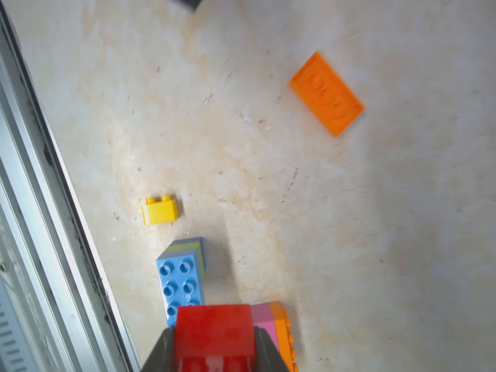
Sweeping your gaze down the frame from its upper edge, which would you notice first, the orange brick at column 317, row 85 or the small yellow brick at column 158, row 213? the orange brick
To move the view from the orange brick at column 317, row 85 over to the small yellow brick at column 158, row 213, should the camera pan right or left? left
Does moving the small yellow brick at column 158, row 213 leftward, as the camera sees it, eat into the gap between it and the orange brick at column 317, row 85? no
